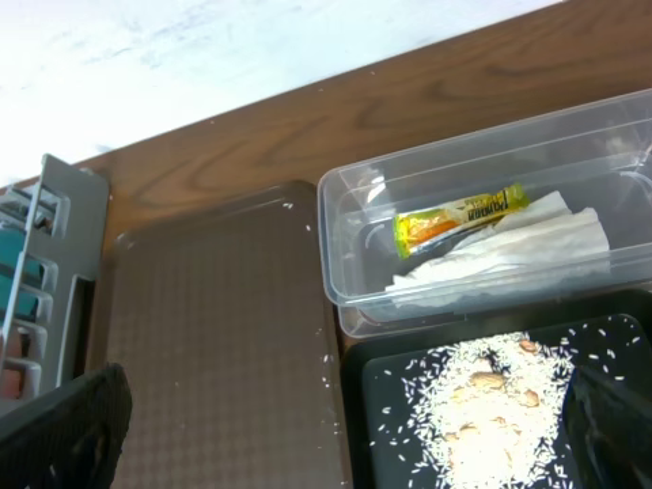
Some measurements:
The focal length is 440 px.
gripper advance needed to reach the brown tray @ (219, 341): 31.9 cm
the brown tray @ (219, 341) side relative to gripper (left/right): left
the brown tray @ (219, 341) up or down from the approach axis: down
